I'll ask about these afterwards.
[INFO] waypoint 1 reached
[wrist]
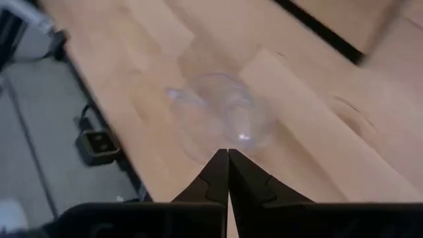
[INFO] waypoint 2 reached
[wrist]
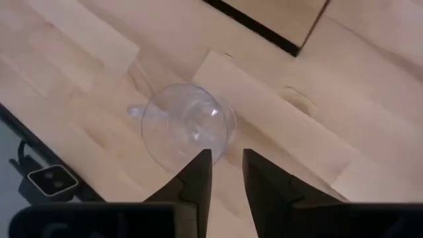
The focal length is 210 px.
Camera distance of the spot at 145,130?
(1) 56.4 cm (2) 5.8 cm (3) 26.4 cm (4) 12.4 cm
(3)
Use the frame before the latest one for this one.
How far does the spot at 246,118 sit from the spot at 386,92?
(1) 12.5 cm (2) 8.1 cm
(1)
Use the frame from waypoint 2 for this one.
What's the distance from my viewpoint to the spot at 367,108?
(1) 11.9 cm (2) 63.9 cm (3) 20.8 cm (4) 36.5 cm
(3)
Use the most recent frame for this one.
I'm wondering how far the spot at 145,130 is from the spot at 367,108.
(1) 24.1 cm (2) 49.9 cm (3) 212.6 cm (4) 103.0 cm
(1)
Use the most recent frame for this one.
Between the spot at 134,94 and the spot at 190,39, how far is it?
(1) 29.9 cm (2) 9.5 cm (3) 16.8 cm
(2)
